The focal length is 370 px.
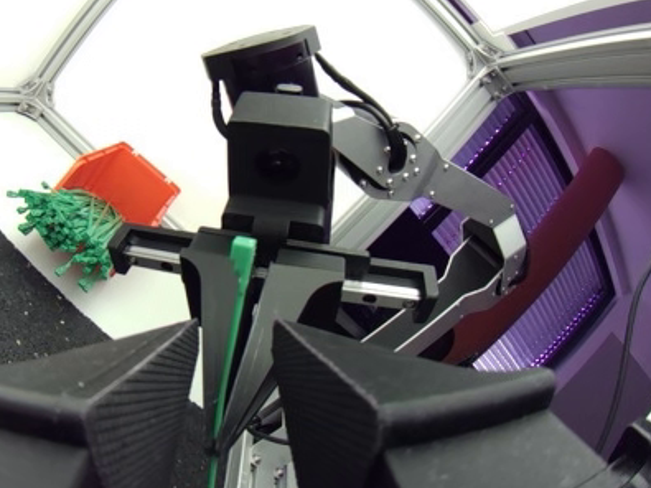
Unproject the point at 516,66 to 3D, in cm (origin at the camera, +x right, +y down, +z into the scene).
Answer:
(40.2, -33.3, 61.7)

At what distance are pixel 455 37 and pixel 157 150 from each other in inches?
27.35

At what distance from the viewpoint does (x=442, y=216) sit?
2421 millimetres

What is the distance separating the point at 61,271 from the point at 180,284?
313mm

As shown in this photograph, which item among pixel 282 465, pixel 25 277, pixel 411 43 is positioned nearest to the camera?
pixel 25 277

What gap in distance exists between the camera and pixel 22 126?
1.759 ft

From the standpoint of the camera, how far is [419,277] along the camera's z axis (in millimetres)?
180

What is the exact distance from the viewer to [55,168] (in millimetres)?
546

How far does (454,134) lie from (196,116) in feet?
1.75

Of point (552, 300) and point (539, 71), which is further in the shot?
point (552, 300)

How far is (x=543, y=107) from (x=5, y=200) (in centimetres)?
303.0

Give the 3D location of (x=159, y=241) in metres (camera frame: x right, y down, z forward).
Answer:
(-0.084, -0.001, 0.175)

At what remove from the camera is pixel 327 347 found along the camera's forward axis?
75 mm

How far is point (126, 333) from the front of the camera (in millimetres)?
430

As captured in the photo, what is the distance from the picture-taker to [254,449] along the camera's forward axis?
410 millimetres

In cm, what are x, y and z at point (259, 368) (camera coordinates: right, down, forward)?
(-2.2, 4.4, 12.5)

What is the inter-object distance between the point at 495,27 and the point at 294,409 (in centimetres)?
79.4

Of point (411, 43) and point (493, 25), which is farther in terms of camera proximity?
point (411, 43)

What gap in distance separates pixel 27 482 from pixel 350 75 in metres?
0.78

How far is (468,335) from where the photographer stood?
225.2cm

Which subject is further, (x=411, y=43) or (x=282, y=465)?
(x=411, y=43)

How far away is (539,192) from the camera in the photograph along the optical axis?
8.804 ft

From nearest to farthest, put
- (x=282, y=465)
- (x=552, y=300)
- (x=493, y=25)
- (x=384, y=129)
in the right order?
(x=384, y=129)
(x=282, y=465)
(x=493, y=25)
(x=552, y=300)
